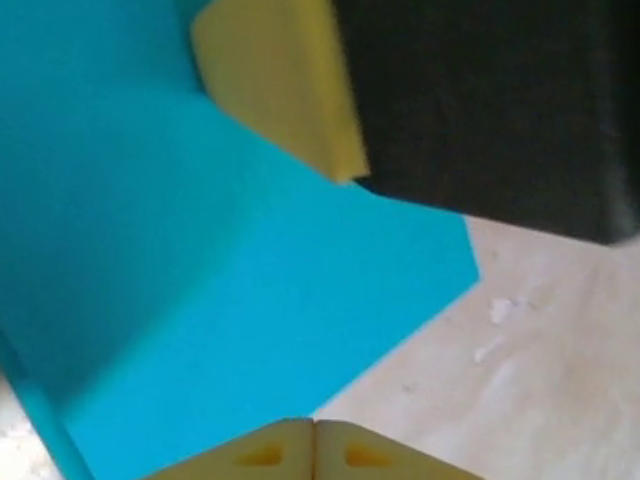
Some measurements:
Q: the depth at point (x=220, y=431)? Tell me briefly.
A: Approximately 13.5 cm.
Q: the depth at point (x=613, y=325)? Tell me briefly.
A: Approximately 21.1 cm.
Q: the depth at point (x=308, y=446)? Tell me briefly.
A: Approximately 8.4 cm.
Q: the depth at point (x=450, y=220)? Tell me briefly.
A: Approximately 16.2 cm.
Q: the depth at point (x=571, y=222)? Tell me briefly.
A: Approximately 8.5 cm.
